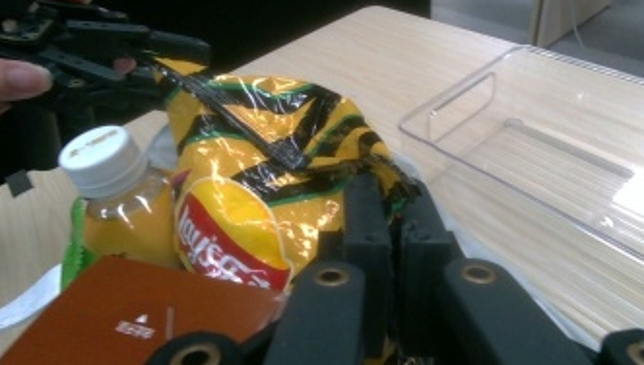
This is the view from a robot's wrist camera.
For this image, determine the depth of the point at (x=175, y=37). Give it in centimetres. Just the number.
29.8

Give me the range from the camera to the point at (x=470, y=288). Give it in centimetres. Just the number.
6.6

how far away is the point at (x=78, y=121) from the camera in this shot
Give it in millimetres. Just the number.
258

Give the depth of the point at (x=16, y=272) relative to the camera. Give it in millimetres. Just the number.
381

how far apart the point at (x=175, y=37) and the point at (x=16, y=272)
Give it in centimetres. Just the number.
25.8

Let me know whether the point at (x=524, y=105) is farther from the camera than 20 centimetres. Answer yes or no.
Yes.

